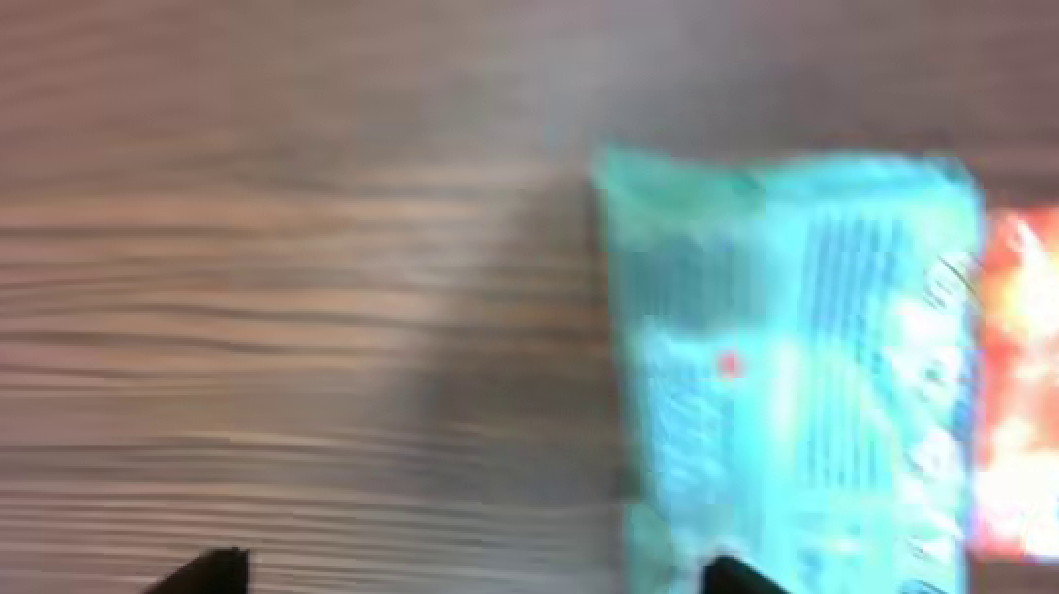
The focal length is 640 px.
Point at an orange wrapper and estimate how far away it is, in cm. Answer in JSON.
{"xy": [1044, 374], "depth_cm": 12.7}
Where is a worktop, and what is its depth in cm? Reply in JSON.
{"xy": [207, 256], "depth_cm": 16.6}
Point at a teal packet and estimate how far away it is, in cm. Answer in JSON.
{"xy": [794, 394], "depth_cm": 13.5}
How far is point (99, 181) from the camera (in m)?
0.165
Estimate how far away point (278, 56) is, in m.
0.154
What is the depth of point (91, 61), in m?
0.159
